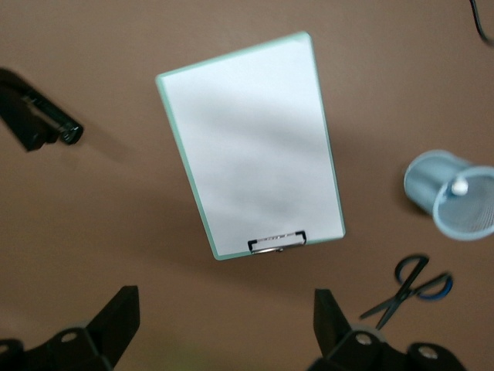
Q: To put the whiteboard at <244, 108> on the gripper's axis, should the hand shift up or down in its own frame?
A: Up.
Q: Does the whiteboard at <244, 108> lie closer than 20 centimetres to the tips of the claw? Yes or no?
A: No.
